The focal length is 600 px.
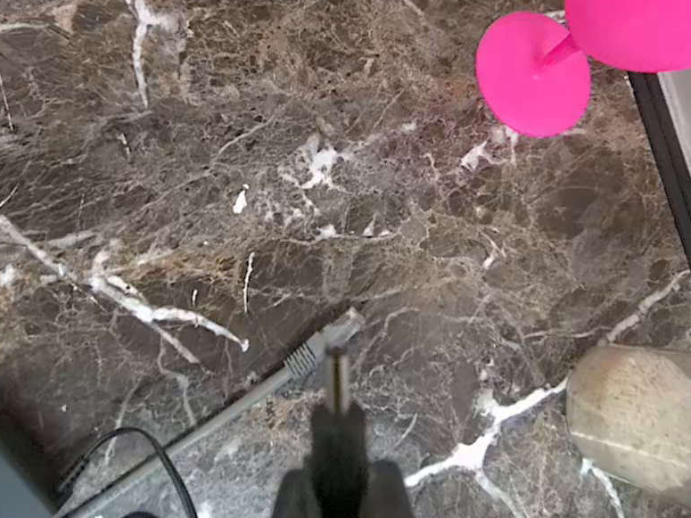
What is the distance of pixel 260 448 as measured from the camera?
307mm

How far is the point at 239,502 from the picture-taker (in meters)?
0.304

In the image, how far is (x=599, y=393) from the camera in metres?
0.316

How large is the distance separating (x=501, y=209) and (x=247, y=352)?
157 millimetres

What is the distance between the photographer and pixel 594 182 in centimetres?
35.4

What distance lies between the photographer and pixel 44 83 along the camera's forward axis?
0.965ft

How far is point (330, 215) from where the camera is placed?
320mm

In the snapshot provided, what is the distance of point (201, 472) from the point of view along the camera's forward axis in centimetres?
30.1

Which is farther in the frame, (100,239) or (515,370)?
(515,370)

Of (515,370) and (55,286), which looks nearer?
(55,286)

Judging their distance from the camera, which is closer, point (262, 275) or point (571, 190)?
point (262, 275)

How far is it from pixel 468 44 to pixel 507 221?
101 mm

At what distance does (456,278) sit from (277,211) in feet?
0.339

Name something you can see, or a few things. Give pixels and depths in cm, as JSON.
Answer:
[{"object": "thin black barrel plug", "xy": [333, 423], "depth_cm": 9.1}]

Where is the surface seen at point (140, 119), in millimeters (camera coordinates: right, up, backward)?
(-106, 68, -303)

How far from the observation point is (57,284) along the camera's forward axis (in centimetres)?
29.1

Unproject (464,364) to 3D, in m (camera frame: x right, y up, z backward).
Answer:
(0.063, -0.049, -0.331)

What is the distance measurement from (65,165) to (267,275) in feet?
0.369
